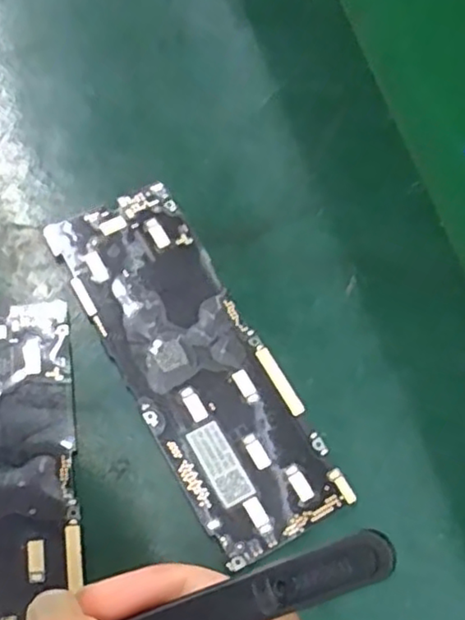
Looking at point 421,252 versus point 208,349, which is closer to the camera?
point 208,349

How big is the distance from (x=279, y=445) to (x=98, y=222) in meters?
0.097

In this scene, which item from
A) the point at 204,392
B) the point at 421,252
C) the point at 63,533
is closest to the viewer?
the point at 63,533

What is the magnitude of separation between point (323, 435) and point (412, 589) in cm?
5.1

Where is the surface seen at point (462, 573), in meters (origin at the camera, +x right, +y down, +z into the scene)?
(0.067, 0.078, 0.190)

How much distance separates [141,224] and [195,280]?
28mm

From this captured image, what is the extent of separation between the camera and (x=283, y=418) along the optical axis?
204 mm

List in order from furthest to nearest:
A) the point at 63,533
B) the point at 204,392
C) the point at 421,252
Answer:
the point at 421,252 → the point at 204,392 → the point at 63,533

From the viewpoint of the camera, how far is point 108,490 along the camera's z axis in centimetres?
18.7

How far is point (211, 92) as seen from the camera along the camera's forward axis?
0.272 metres

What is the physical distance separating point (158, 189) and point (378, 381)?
100 mm

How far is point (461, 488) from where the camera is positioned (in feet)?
0.656

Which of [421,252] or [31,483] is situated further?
[421,252]

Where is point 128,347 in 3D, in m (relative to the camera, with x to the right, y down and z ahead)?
(-0.034, 0.013, 0.208)

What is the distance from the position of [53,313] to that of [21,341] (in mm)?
14

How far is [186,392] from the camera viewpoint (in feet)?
0.666

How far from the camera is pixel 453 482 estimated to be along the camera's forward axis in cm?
20.1

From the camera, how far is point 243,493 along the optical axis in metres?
0.190

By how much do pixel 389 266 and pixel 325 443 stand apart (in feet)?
0.226

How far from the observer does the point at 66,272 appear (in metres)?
0.217

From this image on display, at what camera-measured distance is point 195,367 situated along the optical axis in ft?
0.681

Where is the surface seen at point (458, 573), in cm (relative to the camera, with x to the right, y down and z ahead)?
(6.6, 7.8, 18.9)

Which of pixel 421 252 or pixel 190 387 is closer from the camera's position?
pixel 190 387
